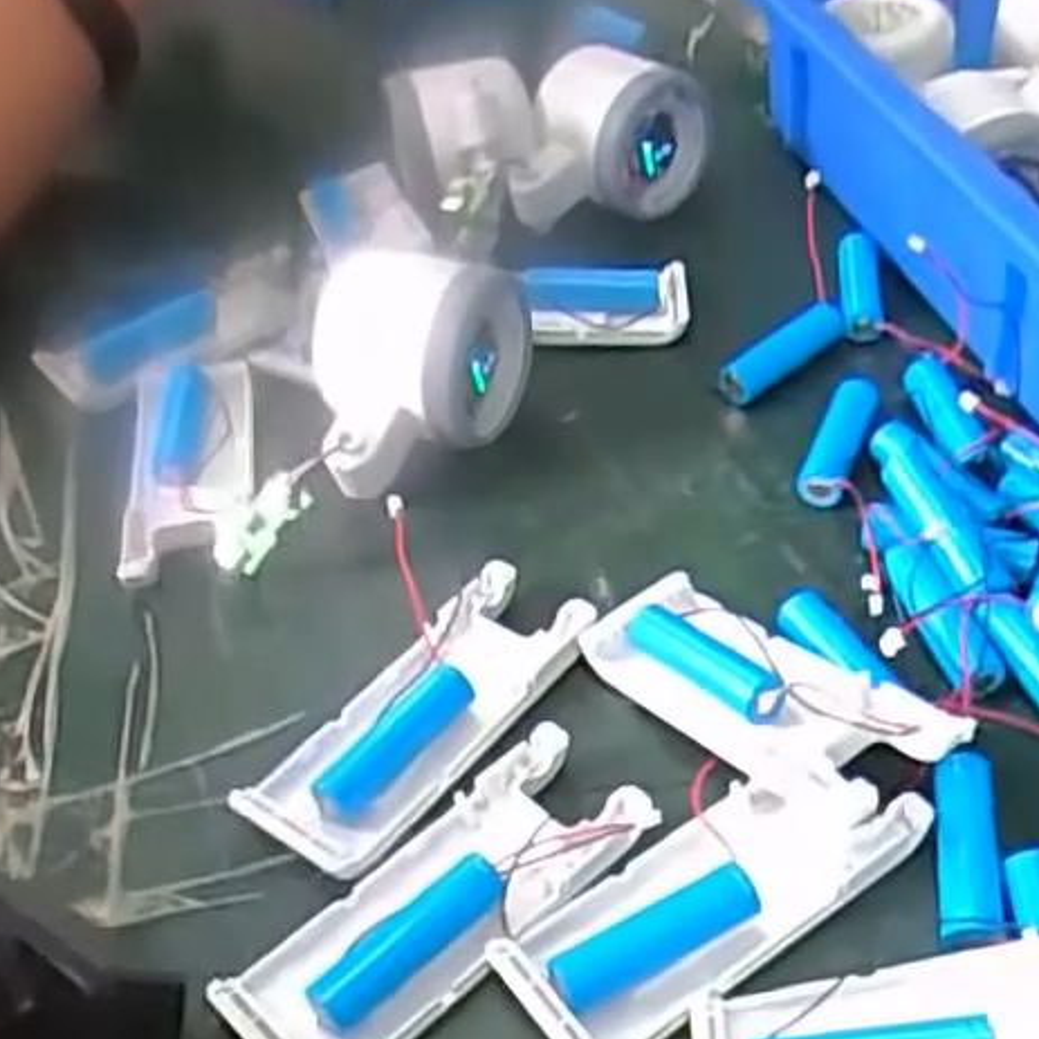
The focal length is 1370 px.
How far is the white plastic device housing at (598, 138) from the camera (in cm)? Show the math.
Edges: (512, 173), (704, 173)
Physical size ≈ 7.7 cm
Size in pixels = 704 - 512 = 192 px
Distance = focal length * physical size / size in pixels = 1370 * 7.7 / 192 = 54.9 cm
